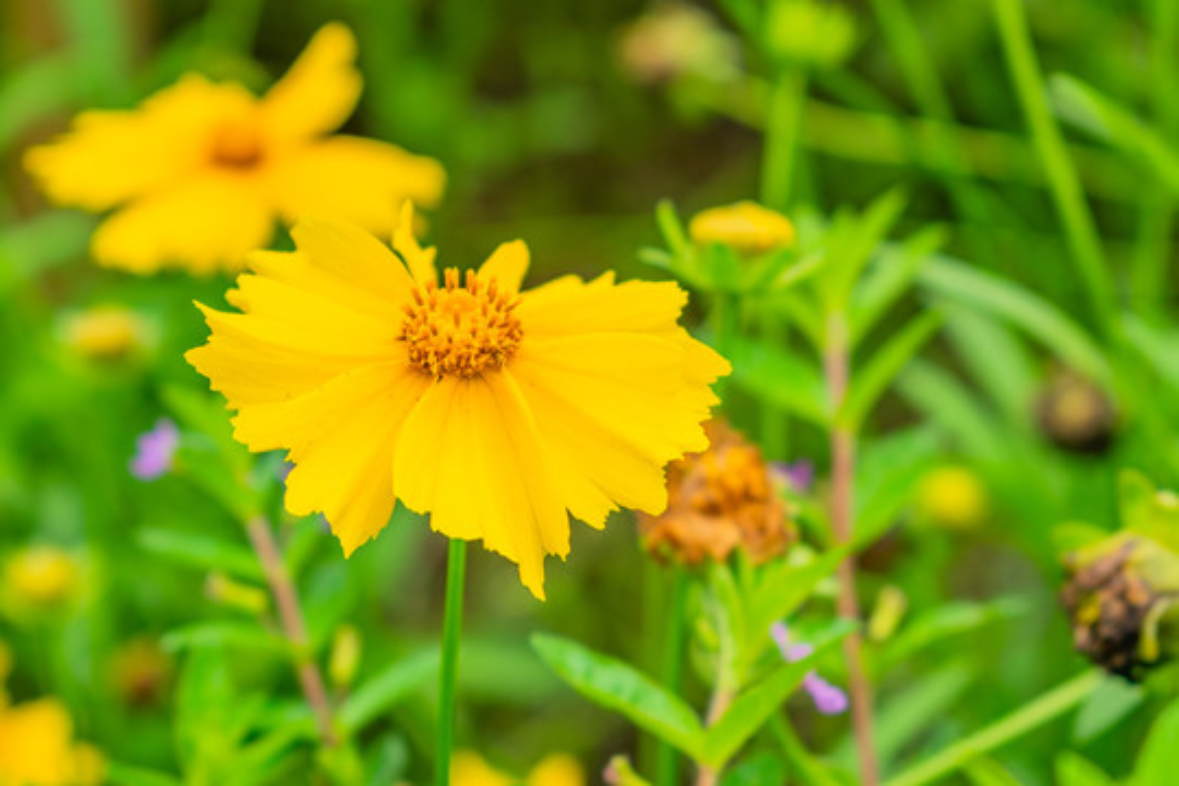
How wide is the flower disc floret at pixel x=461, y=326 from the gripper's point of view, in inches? 0.4
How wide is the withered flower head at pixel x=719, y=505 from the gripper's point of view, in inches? 0.6
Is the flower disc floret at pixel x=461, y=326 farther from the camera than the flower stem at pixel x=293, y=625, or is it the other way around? flower stem
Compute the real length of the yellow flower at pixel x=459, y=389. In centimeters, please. 4.8
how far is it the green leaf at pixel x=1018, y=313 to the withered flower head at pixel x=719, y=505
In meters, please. 0.112
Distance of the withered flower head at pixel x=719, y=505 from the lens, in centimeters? 22.8
